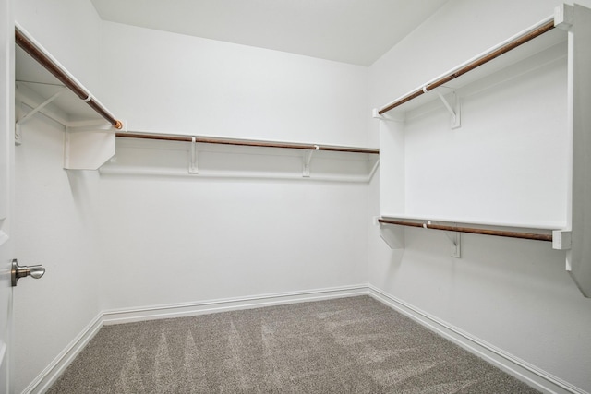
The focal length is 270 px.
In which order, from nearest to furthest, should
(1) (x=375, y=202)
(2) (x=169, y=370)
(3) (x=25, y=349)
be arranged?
(3) (x=25, y=349)
(2) (x=169, y=370)
(1) (x=375, y=202)

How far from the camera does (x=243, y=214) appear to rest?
97.6 inches

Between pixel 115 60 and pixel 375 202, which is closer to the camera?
pixel 115 60

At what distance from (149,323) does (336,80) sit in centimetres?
275

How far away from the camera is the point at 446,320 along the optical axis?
1.96m

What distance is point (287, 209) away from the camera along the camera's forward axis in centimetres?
260

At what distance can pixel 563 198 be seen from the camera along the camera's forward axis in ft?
4.40

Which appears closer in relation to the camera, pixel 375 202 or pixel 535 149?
pixel 535 149

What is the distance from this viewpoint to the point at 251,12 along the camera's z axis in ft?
6.84

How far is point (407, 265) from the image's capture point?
2.34m

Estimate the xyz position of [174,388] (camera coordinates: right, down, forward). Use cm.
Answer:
(-63, 100, 143)

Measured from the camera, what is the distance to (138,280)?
2223 millimetres

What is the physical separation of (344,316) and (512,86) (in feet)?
6.45

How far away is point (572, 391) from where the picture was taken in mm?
1302

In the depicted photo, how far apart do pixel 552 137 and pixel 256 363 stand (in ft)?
6.65

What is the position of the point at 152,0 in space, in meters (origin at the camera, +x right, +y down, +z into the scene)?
(-1.02, -1.40, 1.96)

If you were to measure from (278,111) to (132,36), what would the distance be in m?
1.31

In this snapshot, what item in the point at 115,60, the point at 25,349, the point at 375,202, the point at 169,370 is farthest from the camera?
the point at 375,202

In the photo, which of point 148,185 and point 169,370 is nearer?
point 169,370

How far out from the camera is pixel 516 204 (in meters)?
1.53

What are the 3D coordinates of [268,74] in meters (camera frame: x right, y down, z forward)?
(-0.25, -1.14, 2.56)

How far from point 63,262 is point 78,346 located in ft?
1.86

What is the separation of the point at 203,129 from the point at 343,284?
1992 millimetres
